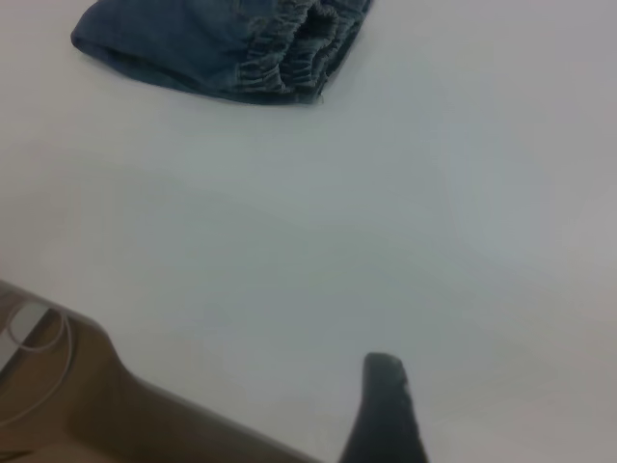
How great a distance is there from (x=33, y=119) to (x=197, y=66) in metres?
0.168

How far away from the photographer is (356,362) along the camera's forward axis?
0.427 m

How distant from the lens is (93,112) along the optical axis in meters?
0.582

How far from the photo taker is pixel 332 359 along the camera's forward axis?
16.89 inches

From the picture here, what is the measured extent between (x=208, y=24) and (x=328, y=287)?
1.007ft

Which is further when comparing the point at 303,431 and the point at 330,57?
the point at 330,57

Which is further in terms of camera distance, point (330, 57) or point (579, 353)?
point (330, 57)

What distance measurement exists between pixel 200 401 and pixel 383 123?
30.3 cm

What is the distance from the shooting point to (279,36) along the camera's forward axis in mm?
556

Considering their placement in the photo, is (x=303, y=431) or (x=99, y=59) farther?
(x=99, y=59)

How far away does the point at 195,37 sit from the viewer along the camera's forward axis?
59.0 centimetres

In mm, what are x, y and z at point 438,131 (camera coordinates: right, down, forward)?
(126, -98, 549)

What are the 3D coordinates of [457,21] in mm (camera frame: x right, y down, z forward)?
(165, -231, 634)

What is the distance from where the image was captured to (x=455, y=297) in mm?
453

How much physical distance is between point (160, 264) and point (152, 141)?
0.139 m

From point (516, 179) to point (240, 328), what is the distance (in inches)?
10.66

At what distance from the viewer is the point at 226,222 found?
50.2cm

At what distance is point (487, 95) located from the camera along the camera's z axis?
57.2 cm

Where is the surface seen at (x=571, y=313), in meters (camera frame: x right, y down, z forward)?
(0.200, 0.058, 0.443)

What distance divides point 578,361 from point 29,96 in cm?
55.4

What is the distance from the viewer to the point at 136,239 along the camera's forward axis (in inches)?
19.52
